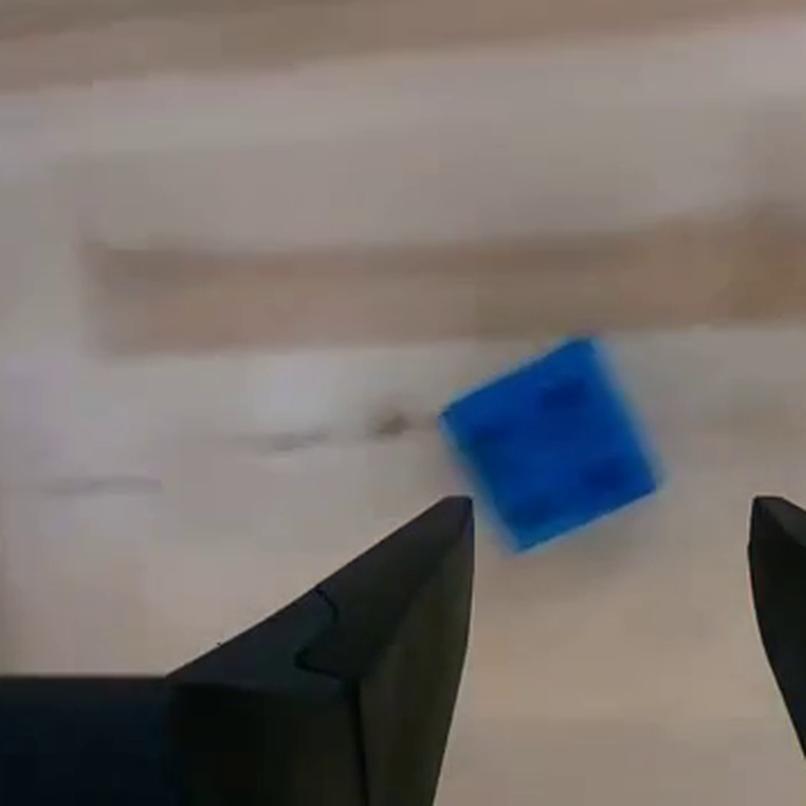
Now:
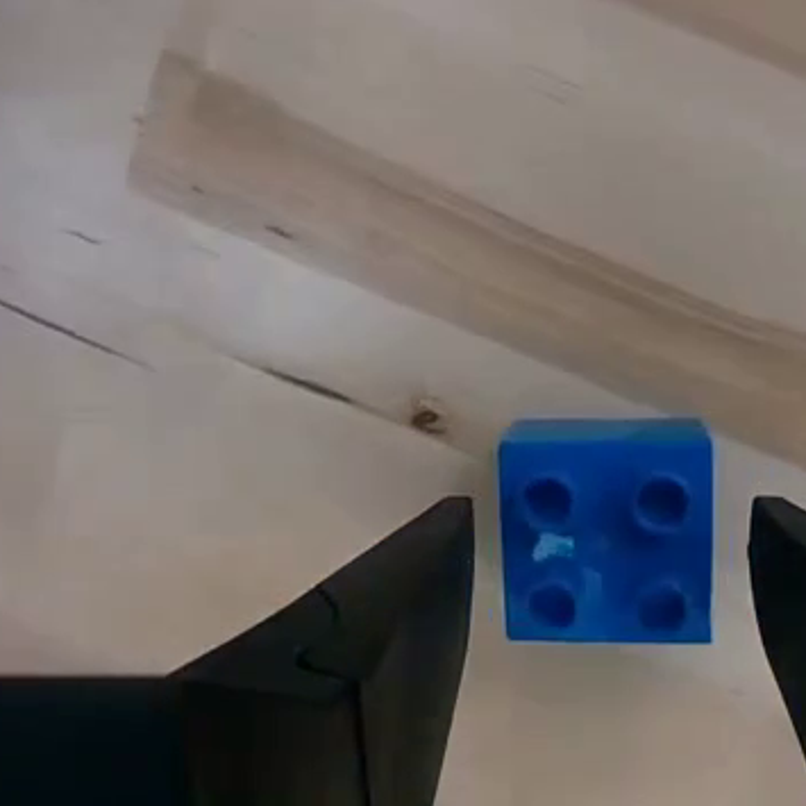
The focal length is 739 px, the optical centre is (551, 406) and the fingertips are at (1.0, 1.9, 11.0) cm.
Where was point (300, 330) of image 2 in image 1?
[276, 404]
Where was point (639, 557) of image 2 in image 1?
[569, 444]
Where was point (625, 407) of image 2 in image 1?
[529, 350]
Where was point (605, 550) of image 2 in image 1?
[549, 459]
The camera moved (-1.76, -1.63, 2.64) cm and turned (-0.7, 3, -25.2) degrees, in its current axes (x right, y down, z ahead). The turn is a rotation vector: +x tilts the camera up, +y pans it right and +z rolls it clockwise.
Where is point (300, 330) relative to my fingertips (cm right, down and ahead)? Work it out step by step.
In image 1: (276, 404)
Lens distortion: small
With the camera's turn undone = (276, 404) rotated by (0.7, -3, 25.2) degrees = (262, 267)
Disparity in y = 267 - 330 = -63 px
Pixels from centre = 267 - 406 = -139 px
Depth = (focal length · move down - pixels from centre · move ahead) / disparity = (739 · (-1.63) - (-139) · 2.64) / (-63) = (-1204.57 - (-366.96)) / (-63) = -837.61 / (-63) = 13.3 cm
Right of the camera = (x - centre x) · depth / focal length = (300 - 551) · 13.3 / 739 = -4.5 cm
Down from the camera = (y - centre y) · depth / focal length = (330 - 406) · 13.3 / 739 = -1.4 cm
Offset = (right, down, depth) - fingertips = (-4.5, -1.4, 13.3) - (1.0, 1.9, 11.0) = (-5.5, -3.3, 2.3) cm
If I closed now, would that point be between the fingertips? no
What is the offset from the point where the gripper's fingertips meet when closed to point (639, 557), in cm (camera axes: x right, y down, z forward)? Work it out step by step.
In image 1: (569, 444)
Lens distortion: small
With the camera's turn undone = (569, 444) rotated by (0.7, -3, 25.2) degrees = (516, 431)
Disparity in y = 431 - 557 = -126 px
Pixels from centre = 431 - 406 = 25 px
Depth = (focal length · move down - pixels from centre · move ahead) / disparity = (739 · (-1.63) - 25 · 2.64) / (-126) = (-1204.57 - 66) / (-126) = -1270.57 / (-126) = 10.1 cm
Right of the camera = (x - centre x) · depth / focal length = (639 - 551) · 10.1 / 739 = 1.2 cm
Down from the camera = (y - centre y) · depth / focal length = (557 - 406) · 10.1 / 739 = 2.1 cm
Offset = (right, down, depth) - fingertips = (1.2, 2.1, 10.1) - (1.0, 1.9, 11.0) = (0.2, 0.2, -0.9) cm
If I closed now, would that point be between the fingertips? yes
